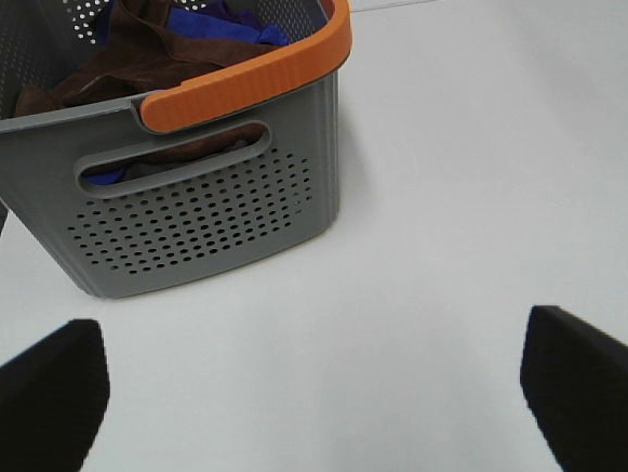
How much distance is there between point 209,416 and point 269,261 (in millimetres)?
132

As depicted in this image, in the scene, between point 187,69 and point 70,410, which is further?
point 187,69

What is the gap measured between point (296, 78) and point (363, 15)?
16.74 inches

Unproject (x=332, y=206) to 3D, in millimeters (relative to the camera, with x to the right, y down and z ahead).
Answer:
(15, -25, 440)

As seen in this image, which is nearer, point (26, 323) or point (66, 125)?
point (66, 125)

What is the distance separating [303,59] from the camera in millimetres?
304

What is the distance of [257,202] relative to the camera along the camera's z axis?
38.8 centimetres

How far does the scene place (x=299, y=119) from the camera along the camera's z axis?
0.345 meters

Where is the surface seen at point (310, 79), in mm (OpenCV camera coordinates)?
(-2, -93, 315)

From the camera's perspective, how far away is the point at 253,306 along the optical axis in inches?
16.72

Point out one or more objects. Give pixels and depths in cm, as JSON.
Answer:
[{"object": "grey basket", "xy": [205, 213], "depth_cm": 37.7}, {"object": "blue cloth", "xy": [221, 23], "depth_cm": 57.9}]

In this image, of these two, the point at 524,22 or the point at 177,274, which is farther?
the point at 524,22

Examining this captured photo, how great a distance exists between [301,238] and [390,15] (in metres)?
0.382

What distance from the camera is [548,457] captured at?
1.115 feet

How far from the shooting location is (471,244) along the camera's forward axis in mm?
444

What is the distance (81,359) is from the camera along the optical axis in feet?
0.357

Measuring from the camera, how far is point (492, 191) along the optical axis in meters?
0.478

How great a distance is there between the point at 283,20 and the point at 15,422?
19.27 inches
